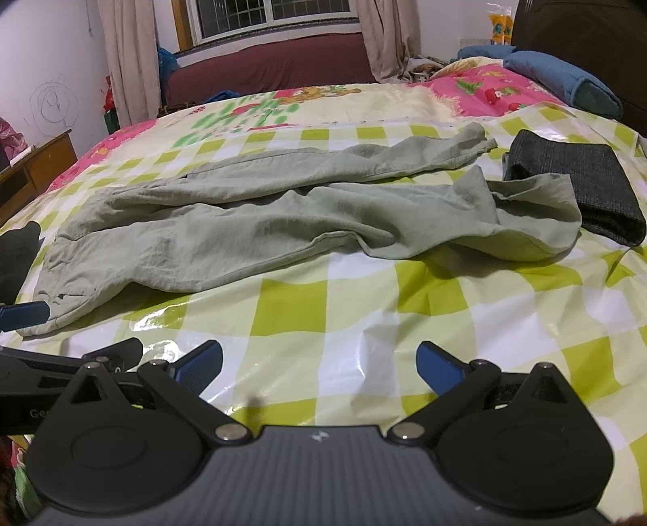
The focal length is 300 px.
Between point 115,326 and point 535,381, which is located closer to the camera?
point 535,381

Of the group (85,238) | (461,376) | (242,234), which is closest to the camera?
(461,376)

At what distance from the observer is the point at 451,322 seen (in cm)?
18.4

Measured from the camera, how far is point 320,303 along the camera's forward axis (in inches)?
8.49

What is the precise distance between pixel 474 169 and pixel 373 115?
0.419m

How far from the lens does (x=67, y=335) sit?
0.202 meters

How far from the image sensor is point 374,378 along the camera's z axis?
16.4 centimetres

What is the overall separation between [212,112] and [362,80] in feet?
4.152

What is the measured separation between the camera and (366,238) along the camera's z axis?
25.8cm

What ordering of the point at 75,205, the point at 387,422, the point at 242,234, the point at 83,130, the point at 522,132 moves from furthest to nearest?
the point at 83,130 > the point at 75,205 > the point at 522,132 > the point at 242,234 > the point at 387,422

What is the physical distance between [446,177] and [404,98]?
0.486m

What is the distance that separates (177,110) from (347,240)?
6.948 feet

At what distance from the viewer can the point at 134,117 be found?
178.9cm

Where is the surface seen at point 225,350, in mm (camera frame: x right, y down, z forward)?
(-63, 52, 194)

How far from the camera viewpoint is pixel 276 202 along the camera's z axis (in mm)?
328

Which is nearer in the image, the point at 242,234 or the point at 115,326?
the point at 115,326

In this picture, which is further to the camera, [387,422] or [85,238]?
[85,238]

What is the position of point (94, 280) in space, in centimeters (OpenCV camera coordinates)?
(-22.6, 0.6, 24.2)

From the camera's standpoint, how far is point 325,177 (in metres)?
0.338

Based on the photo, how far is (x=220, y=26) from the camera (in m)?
1.736

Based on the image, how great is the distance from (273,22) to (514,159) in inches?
90.89

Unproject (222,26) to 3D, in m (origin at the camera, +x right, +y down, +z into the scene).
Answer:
(-0.787, -2.022, 1.734)

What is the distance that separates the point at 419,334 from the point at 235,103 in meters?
1.101
